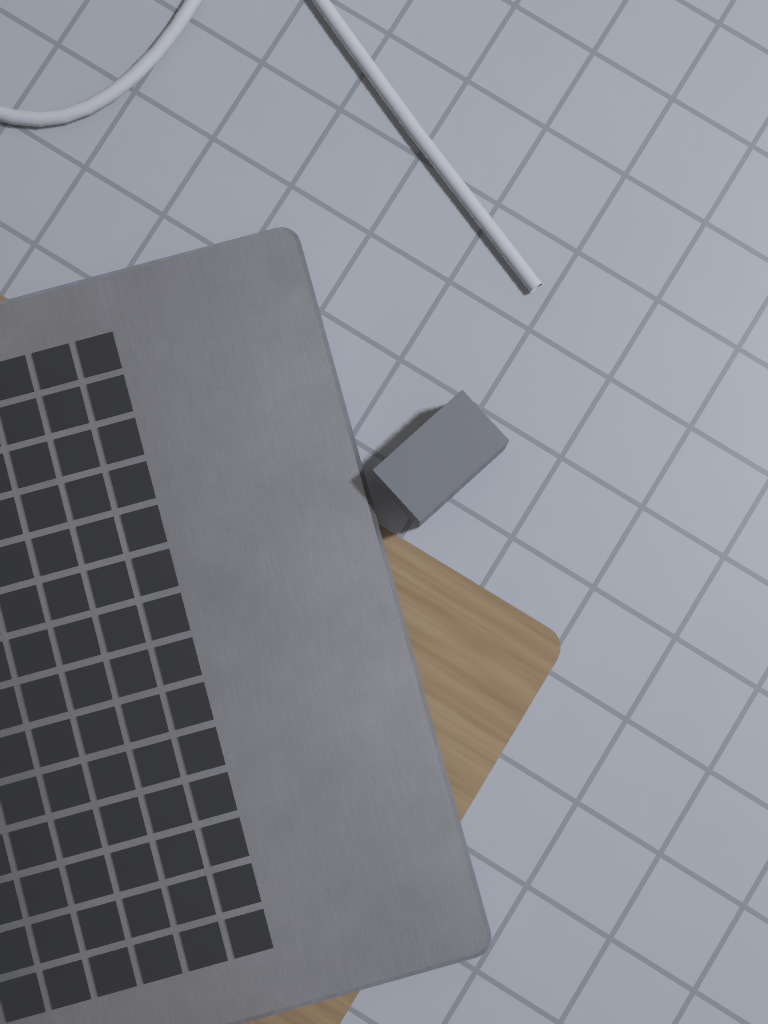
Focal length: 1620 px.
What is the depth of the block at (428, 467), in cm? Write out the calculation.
True size ~ 5.1 cm
Edge pixels: (393, 500), (486, 416)
Size in pixels = sqrt((486 - 393)**2 + (500 - 416)**2) = 125 px
Distance = focal length * true size / size in pixels = 1620 * 5.1 / 125 = 66.1 cm
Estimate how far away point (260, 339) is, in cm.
68.2
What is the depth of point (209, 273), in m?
0.69
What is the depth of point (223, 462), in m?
0.68
